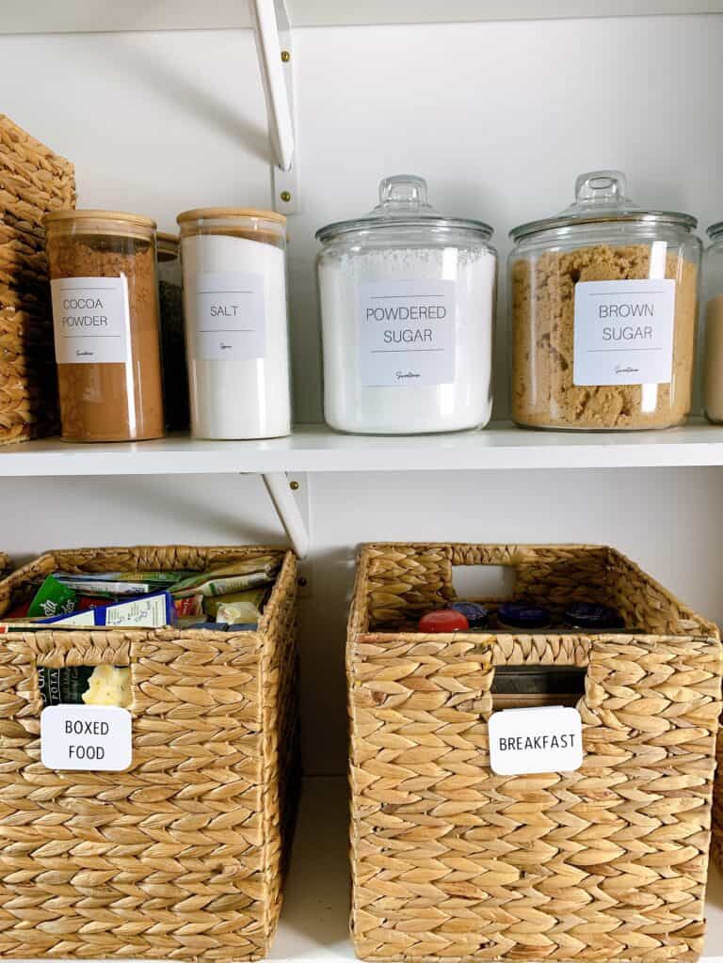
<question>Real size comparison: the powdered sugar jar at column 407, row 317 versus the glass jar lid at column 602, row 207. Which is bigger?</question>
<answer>powdered sugar jar</answer>
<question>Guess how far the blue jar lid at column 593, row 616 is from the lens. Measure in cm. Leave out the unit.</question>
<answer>87.2</answer>
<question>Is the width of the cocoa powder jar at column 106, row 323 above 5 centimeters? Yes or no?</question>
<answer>yes</answer>
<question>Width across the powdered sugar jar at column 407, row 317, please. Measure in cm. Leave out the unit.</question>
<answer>13.7</answer>
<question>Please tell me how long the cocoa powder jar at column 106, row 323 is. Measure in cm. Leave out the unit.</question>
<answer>18.4</answer>
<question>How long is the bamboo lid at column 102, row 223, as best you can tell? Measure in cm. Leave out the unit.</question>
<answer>9.0</answer>
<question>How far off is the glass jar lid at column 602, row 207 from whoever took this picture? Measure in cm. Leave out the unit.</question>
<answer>80.5</answer>
